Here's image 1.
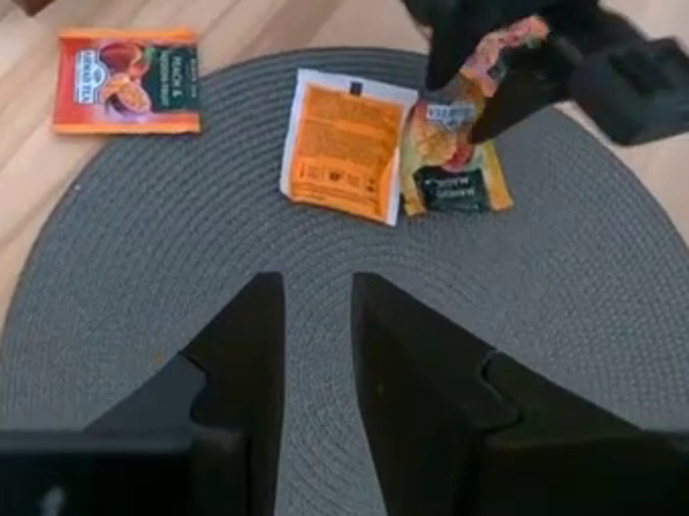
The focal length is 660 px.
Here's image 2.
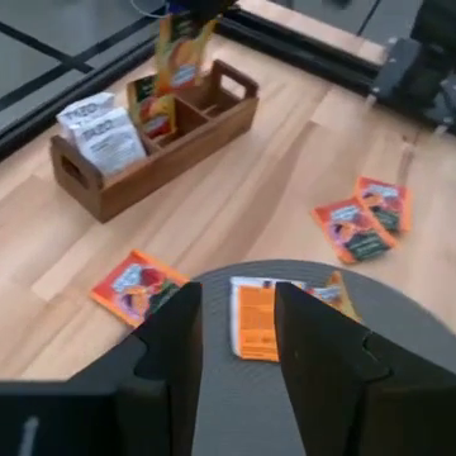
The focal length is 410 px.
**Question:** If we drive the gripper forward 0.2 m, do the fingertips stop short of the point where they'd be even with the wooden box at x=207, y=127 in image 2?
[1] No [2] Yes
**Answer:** 2

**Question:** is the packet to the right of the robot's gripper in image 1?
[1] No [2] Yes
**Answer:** 1

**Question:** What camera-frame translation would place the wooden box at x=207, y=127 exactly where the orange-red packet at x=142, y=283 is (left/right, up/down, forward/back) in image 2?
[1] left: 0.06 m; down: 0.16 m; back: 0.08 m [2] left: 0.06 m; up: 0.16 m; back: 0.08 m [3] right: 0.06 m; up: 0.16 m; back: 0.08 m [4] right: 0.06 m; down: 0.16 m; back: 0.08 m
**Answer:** 1

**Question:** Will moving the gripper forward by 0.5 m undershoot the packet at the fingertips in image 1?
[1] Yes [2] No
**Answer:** 2

